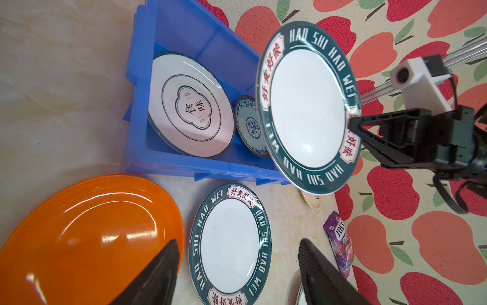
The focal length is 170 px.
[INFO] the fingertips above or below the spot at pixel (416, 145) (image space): Below
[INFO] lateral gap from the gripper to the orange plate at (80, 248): Left by 6.0 in
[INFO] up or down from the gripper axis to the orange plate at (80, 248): Down
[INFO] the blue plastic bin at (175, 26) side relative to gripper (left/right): Left
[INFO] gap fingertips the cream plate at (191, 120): 8.8 in
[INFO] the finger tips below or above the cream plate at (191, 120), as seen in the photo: Below
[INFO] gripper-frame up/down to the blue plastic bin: Up by 5.1 in
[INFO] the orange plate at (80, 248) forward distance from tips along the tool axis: 1.8 in
